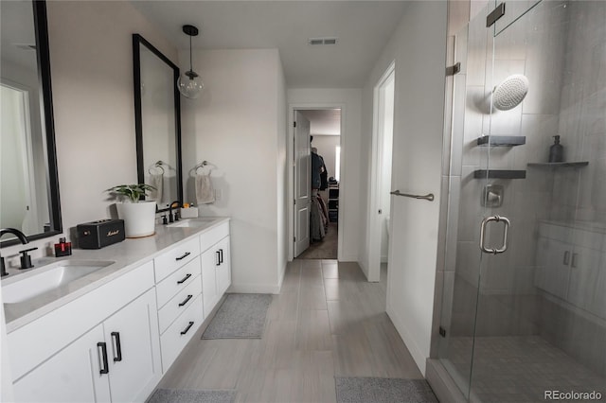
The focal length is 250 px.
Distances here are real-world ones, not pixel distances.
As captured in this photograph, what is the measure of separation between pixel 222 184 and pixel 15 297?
71.2 inches

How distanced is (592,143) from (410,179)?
0.95 m

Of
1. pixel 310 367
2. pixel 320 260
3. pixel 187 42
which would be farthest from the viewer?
pixel 320 260

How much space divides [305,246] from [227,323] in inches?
91.2

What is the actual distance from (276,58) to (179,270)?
221cm

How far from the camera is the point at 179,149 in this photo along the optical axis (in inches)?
104

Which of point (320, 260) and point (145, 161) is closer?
point (145, 161)

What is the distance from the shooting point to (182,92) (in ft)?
7.68

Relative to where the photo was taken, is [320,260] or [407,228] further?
[320,260]

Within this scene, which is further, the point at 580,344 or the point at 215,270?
the point at 215,270

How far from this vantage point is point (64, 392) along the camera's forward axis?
0.89 metres

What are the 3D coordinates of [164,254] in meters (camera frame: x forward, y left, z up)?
(1.50, 0.82, -0.32)

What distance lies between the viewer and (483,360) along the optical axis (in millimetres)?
1438

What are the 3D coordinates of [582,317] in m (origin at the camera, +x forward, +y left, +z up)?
(1.46, -1.61, -0.67)

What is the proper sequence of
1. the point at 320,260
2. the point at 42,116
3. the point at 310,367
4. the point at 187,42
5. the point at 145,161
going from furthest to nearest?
the point at 320,260 → the point at 187,42 → the point at 145,161 → the point at 310,367 → the point at 42,116

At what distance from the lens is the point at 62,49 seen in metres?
1.41

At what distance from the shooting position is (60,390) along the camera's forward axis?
2.86 ft

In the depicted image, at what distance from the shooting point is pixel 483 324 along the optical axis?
60.6 inches

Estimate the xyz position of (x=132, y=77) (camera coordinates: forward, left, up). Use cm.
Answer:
(196, 132, 96)

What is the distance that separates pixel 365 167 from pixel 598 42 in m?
2.21

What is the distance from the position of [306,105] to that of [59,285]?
3.28m

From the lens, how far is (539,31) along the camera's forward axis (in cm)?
143

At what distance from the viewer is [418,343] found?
5.78ft
